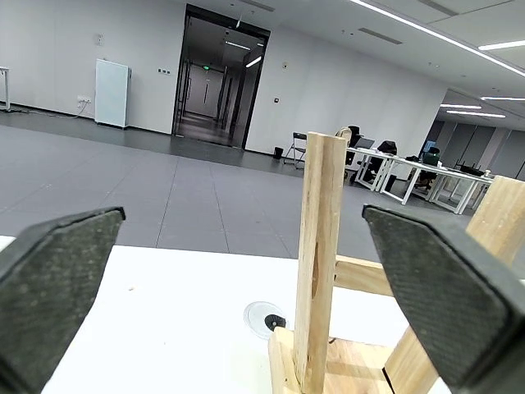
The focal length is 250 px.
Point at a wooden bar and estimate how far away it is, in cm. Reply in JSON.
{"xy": [325, 149], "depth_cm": 18.4}
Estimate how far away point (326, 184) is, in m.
0.192
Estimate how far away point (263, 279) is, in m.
0.416
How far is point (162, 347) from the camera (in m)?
0.270
